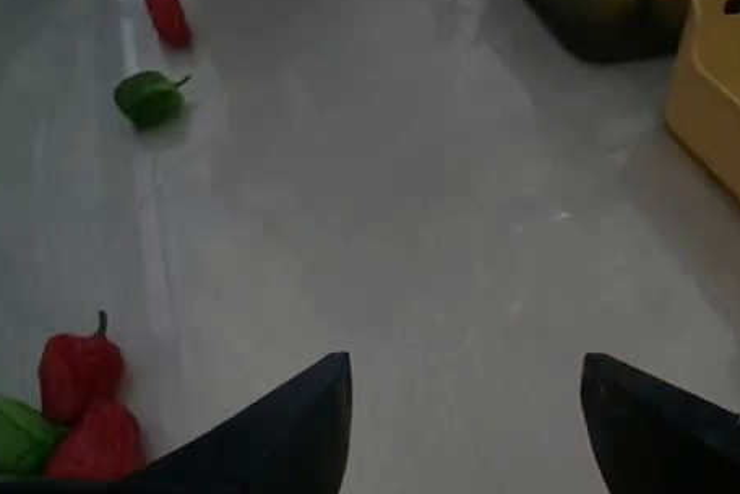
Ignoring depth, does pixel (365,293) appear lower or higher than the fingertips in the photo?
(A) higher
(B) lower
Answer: (A) higher
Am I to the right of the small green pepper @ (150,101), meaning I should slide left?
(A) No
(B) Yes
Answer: (B) Yes
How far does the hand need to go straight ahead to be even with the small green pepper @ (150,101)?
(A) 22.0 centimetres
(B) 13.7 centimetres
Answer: (A) 22.0 centimetres
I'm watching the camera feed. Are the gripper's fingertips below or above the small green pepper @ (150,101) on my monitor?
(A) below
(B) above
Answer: (A) below
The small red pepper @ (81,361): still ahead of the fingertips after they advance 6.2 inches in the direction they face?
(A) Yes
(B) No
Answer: (B) No
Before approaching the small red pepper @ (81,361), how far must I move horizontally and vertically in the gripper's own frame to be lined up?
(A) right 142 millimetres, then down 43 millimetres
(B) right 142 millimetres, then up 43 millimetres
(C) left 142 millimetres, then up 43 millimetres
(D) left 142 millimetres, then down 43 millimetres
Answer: (D) left 142 millimetres, then down 43 millimetres
